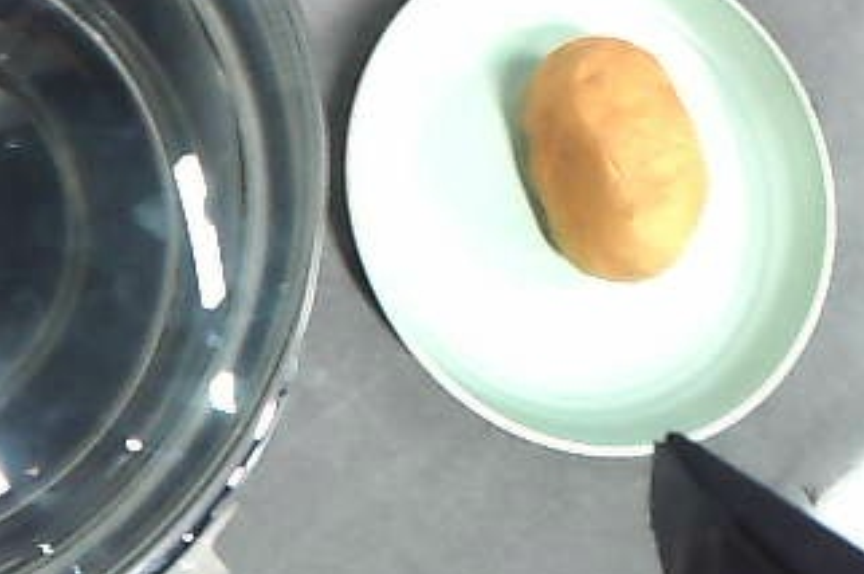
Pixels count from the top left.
If someone subtracted the length of the potato at (615, 148) from the length of the pale green plate at (578, 363) and got a negative number, did they make an error? Yes.
Would a person facing the camera need to reach to their right to get the pale green plate at (578, 363)? No.
Which half of the photo should I crop off to remove the potato at (615, 148), left or right? Right.
In the picture, is moving to the pale green plate at (578, 363) from the centre a move away from or towards the right edge? Towards.
